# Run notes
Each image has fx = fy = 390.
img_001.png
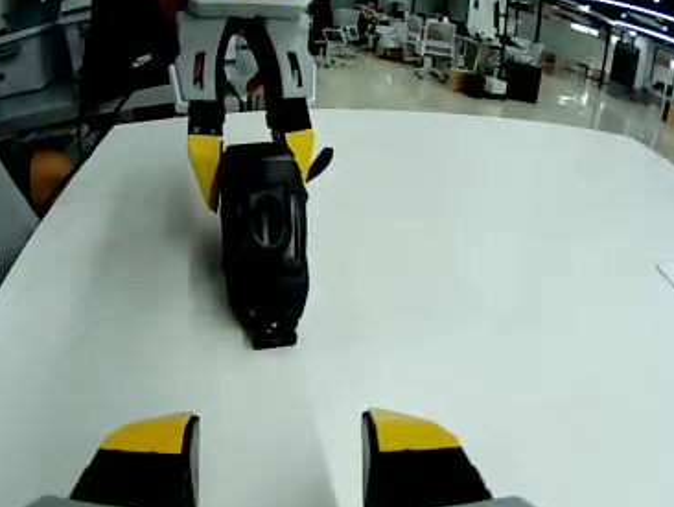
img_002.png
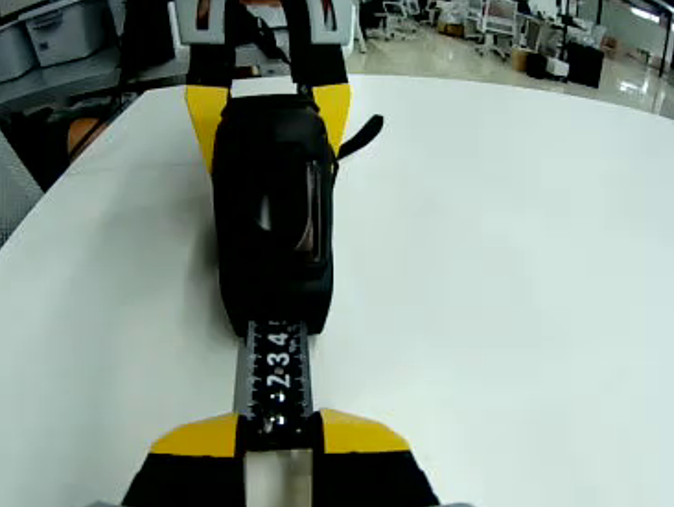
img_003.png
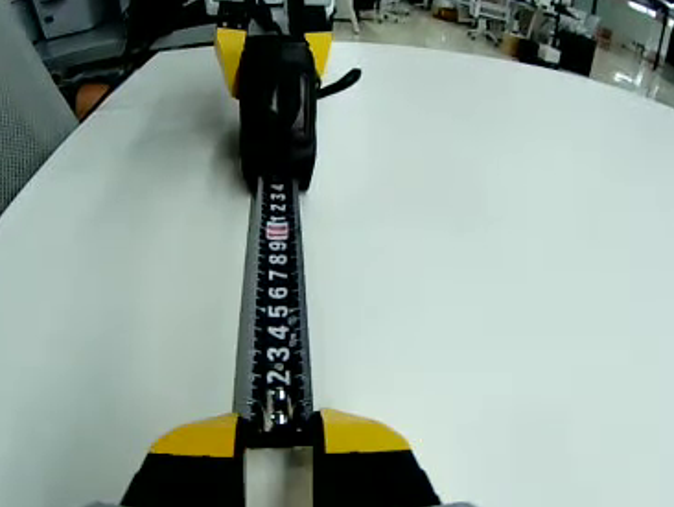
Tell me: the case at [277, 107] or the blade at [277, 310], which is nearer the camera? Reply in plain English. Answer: The blade is nearer the lens.
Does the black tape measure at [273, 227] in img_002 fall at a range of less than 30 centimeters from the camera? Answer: Yes.
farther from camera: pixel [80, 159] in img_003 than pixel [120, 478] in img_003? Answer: Yes.
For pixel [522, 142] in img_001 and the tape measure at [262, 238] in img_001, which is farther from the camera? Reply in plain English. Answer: Pixel [522, 142] in img_001 is the farther one.
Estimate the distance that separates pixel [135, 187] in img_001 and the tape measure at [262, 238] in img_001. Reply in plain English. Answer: They're about 22.0 centimeters apart.
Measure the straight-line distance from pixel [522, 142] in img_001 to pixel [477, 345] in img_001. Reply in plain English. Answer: Roughly 45.7 centimeters.
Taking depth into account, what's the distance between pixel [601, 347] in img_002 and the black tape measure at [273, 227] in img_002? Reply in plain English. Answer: Close to 17.2 centimeters.
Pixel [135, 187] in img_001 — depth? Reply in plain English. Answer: It's roughly 33.8 centimeters from the lens.
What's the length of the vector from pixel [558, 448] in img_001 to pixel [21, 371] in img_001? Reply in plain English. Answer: Around 29.1 centimeters.
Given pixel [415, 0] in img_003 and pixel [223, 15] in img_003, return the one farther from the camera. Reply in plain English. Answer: Pixel [415, 0] in img_003 is more distant.
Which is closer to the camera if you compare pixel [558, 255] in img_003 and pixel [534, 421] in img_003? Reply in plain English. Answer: Pixel [534, 421] in img_003 is closer.
